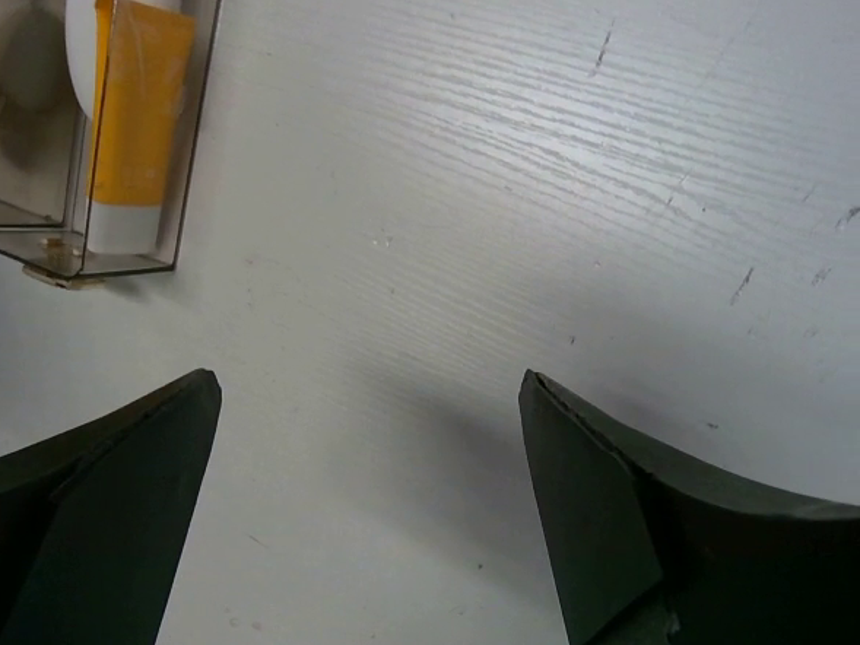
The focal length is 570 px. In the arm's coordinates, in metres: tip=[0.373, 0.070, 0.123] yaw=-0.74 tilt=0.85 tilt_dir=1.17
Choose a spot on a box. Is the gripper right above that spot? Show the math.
Box: at (50, 152)
Going straight down, the gripper lands at: (468, 335)
Error right in the picture ≈ -0.244 m
Error up in the picture ≈ 0.093 m
Picture right, in the arm's axes = (cos(yaw), sin(yaw)) = (cos(-0.74), sin(-0.74)) = (0.738, -0.674)
Picture up, in the arm's axes = (-sin(yaw), cos(yaw)) = (0.674, 0.738)
Move = error right * picture right + error up * picture up = -0.244 * (0.738, -0.674) + 0.093 * (0.674, 0.738) = (-0.117, 0.233) m
Target = tip + move = (0.373, 0.070) + (-0.117, 0.233) = (0.256, 0.303) m
Length of the move = sqrt((-0.117)^2 + 0.233^2) = 0.261 m
Lined up (within 0.02 m)? 0.261 >= 0.02, so no
